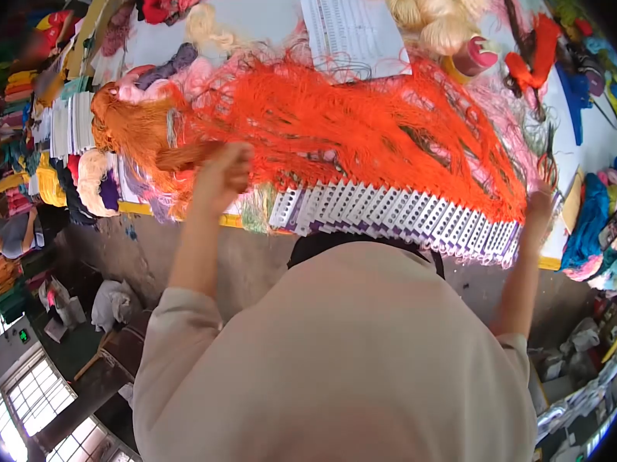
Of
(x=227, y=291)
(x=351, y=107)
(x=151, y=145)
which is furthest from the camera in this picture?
(x=227, y=291)

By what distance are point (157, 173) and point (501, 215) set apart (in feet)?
3.149

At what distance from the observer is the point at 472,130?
1.372 feet

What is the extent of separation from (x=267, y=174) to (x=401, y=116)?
13.61 inches

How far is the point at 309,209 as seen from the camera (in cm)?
55.0

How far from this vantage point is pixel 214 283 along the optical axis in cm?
40.4

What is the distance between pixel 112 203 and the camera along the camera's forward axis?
31.21 inches

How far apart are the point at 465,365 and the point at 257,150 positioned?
0.586 metres

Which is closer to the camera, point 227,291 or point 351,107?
point 351,107

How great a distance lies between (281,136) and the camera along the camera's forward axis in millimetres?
537

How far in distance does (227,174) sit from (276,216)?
0.775 ft

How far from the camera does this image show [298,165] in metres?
0.536

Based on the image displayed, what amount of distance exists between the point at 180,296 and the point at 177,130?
44.9cm

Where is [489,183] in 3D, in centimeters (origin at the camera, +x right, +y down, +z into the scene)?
(44.8, -11.8, 45.0)

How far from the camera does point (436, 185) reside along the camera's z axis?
0.487 m

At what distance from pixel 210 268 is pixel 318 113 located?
395mm

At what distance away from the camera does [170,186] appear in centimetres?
64.1

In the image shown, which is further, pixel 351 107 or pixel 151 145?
pixel 151 145

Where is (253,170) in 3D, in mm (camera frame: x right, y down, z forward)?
(-141, -155, 588)

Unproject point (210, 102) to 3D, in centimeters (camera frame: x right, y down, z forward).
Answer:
(-25.2, -33.6, 51.5)

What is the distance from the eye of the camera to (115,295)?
1.824m

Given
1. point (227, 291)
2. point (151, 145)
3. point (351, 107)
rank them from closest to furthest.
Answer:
point (351, 107) → point (151, 145) → point (227, 291)

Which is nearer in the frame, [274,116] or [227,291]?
[274,116]
